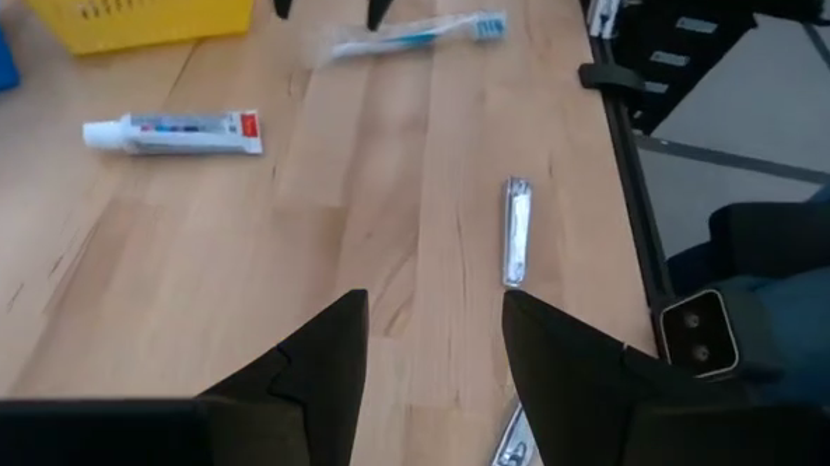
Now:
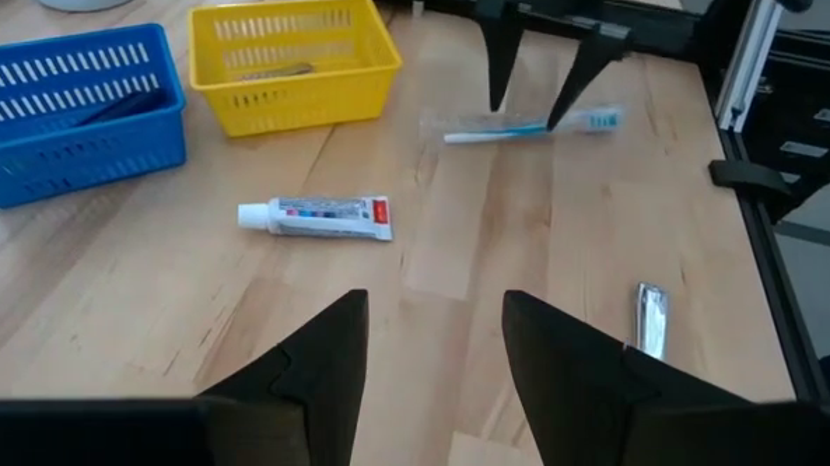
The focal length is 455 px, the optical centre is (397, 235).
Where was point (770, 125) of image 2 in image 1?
[638, 33]
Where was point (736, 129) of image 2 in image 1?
[605, 35]
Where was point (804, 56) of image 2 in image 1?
out of view
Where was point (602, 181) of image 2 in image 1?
[478, 87]
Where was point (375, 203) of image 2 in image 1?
[244, 117]
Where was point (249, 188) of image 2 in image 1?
[101, 109]
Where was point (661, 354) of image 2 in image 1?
[525, 240]
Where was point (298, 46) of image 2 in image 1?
out of view
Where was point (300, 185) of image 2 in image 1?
[160, 104]
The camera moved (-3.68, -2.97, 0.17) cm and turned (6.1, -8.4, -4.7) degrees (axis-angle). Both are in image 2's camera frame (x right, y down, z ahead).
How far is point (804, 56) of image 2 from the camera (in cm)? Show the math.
Match in image 1: out of view, so can't triangulate
Depth by eye ≈ 46.4 cm
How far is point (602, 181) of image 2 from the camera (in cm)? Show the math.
Match in image 1: (478, 87)
Lens distortion: small
Corrected for the turn = (478, 87) rotated by (-6.1, 8.4, 4.7) degrees = (556, 144)
Disparity in x = 556 - 602 = -46 px
Pixels from centre = 556 - 397 = 159 px
Depth = (focal length * move right - pixels from centre * move ahead) / disparity = (455 * (-3.68) - 159 * 0.17) / (-46) = (-1674.4 - 27.03) / (-46) = -1701.43 / (-46) = 37.0 cm
